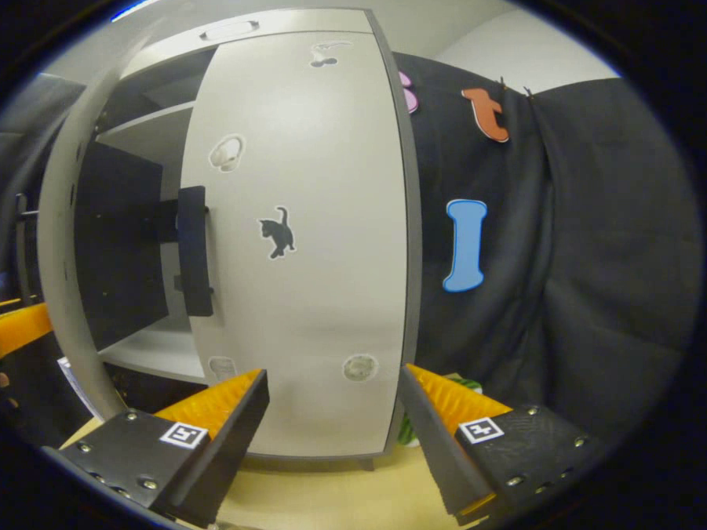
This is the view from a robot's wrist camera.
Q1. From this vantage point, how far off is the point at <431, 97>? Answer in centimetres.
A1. 59.3 centimetres

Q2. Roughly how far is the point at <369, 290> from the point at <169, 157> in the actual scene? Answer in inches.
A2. 22.4 inches

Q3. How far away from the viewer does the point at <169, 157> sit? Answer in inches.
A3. 16.6 inches

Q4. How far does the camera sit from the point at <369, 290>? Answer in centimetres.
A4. 26.6 centimetres

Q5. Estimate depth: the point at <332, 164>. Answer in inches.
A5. 9.6 inches

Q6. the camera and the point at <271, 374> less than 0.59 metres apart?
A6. yes

